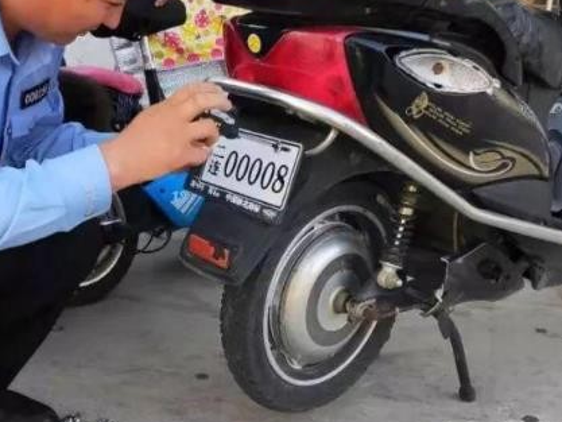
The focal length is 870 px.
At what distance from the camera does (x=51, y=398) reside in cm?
208

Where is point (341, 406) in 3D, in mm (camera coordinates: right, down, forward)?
(143, 467, 2145)

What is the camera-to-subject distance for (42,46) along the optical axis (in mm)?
1580

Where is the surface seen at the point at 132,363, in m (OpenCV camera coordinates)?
(-0.38, 0.39, 2.27)

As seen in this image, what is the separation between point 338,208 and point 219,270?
0.30 meters

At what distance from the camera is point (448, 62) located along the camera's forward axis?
67.9 inches

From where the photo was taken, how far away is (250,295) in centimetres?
178

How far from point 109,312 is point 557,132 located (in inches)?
55.2

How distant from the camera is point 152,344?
238cm

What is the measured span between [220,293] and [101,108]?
0.74 m

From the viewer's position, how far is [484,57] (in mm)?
1790

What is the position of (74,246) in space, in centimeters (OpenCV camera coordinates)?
(-44, 7, 183)

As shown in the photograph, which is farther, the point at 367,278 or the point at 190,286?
the point at 190,286

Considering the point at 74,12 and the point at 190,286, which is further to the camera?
the point at 190,286

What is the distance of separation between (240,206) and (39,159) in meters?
0.43

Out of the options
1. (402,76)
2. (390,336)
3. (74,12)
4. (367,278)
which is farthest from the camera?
(390,336)

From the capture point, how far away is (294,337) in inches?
74.6

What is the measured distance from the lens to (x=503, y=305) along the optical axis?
9.21 ft

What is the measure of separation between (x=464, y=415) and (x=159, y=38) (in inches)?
52.9

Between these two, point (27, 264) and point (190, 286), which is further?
point (190, 286)

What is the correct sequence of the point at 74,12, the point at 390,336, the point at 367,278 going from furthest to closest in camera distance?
the point at 390,336 > the point at 367,278 > the point at 74,12

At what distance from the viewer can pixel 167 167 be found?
1403 mm

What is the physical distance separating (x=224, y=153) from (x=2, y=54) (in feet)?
1.67
